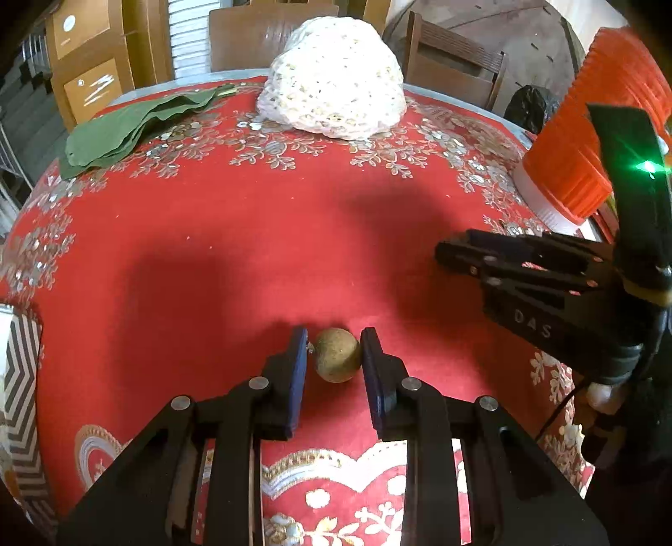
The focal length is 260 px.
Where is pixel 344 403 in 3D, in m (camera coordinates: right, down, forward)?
(0.006, 0.068, 0.124)

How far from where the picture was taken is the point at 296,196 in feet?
0.62

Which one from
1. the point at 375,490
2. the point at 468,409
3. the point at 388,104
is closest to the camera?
the point at 468,409

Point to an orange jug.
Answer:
[588,138]

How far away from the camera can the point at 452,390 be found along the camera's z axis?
0.438 ft

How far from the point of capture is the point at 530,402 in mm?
131

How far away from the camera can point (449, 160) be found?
25.2 centimetres

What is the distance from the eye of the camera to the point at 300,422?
4.57 inches

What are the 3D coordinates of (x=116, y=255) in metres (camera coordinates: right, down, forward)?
(-0.161, -0.014, 0.142)

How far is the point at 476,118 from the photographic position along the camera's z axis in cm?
36.3

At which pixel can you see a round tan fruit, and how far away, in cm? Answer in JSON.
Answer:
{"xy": [337, 355], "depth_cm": 10.7}

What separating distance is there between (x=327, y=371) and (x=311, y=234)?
95 mm

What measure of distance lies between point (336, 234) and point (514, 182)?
271 millimetres

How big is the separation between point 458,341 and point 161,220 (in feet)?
0.74

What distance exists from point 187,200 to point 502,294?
21.3 cm

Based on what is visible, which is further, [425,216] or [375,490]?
[425,216]

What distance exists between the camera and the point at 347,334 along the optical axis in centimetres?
11.5

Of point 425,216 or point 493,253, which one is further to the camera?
point 425,216

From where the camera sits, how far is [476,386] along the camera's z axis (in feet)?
0.45
